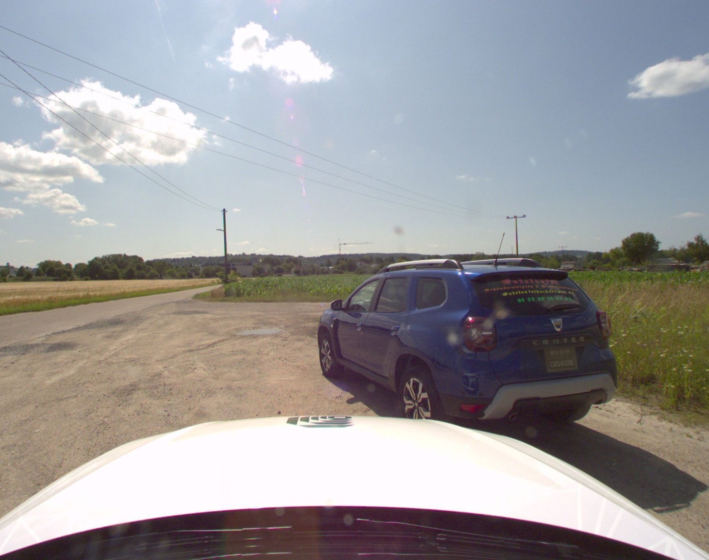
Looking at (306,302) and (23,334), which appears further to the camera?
(306,302)

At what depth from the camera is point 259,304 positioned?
1898cm

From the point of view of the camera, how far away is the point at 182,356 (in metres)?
7.52

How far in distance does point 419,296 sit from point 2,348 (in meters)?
9.43

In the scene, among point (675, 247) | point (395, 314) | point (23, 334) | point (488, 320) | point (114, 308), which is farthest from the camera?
point (675, 247)

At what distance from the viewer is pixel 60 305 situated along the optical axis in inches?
739

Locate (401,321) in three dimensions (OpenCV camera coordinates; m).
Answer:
(0.43, 0.40, 4.01)

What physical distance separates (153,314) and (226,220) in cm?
2641

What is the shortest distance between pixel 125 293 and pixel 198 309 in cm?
1697

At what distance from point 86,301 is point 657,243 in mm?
86243

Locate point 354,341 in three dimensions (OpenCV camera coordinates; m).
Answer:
(-0.03, 0.77, 5.15)

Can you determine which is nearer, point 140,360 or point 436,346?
point 436,346

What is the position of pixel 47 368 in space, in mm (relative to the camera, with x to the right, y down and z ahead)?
(-5408, 1544, 6498)

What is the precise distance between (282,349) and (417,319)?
5033 millimetres

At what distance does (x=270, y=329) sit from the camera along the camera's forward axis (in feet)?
37.8

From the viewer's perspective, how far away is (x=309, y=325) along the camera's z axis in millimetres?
11998

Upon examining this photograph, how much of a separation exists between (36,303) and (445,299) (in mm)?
22881

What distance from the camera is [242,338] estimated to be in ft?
31.3

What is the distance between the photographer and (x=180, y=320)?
13.2 meters

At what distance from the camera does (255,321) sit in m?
12.9

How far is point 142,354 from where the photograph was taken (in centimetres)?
769

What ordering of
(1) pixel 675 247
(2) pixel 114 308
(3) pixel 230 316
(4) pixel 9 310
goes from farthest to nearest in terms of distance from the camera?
(1) pixel 675 247
(2) pixel 114 308
(4) pixel 9 310
(3) pixel 230 316

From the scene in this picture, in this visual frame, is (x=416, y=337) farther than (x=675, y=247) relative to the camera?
No
